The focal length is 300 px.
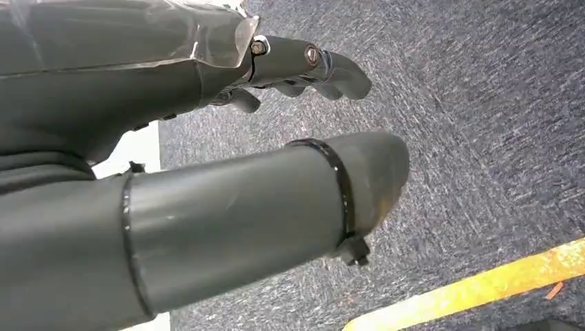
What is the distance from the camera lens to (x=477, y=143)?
1.620ft

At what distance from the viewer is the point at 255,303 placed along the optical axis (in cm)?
74.3

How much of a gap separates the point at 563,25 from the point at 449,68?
16.3 centimetres

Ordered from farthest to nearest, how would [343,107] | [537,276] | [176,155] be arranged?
[176,155], [343,107], [537,276]

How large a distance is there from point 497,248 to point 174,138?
105.6 cm

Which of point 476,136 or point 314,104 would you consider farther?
point 314,104

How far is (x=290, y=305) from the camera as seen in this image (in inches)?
26.53

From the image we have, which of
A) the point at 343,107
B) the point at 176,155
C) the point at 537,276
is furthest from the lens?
the point at 176,155

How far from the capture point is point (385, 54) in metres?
0.640

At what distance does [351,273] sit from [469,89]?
41.0 centimetres

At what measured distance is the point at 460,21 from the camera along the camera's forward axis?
1.809 ft

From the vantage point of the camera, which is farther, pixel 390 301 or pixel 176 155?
pixel 176 155

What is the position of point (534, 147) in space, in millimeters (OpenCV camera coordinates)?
(360, -30, 444)

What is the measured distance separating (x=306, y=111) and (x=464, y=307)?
20.61 inches

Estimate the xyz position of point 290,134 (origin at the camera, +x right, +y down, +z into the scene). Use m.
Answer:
(-0.020, -0.086, 0.772)

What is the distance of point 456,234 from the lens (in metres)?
0.489

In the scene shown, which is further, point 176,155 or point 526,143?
point 176,155

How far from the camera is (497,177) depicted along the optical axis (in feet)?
1.532

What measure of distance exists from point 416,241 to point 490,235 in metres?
0.116

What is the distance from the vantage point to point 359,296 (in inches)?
22.65

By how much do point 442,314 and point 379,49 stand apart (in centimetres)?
53.5

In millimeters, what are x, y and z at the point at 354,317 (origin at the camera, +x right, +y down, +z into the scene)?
(110, 293, 571)

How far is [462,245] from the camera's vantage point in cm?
48.0
